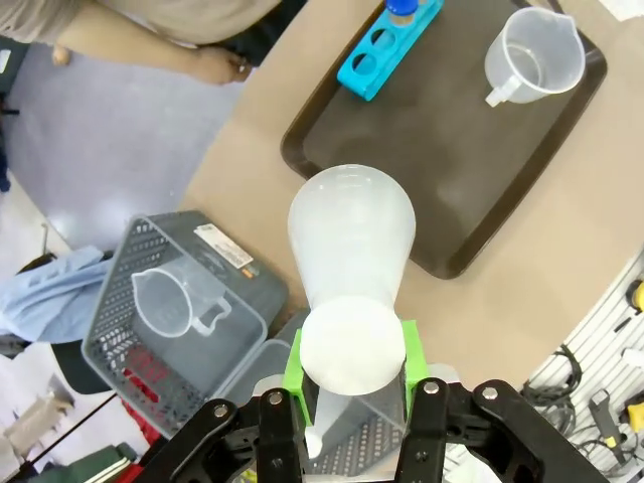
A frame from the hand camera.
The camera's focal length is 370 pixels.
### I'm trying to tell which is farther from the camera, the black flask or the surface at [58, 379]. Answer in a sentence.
No black flask in view, so I can't say.

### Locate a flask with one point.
[350, 235]

